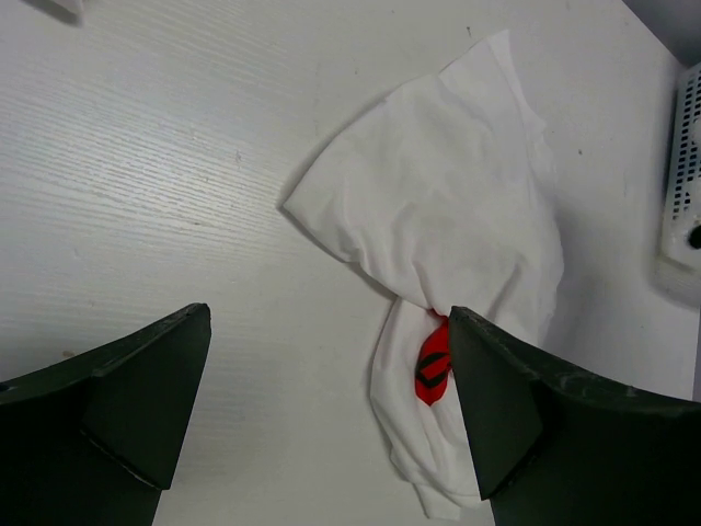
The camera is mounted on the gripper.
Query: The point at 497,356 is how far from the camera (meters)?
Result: 0.100 m.
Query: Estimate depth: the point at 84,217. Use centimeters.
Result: 23.6 cm.
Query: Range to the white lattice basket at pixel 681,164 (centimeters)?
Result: 58.8 cm.
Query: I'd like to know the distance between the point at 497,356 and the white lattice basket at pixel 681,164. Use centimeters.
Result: 67.3 cm.
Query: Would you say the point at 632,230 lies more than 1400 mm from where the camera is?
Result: No.
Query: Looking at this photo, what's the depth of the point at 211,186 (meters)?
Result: 0.272 m.
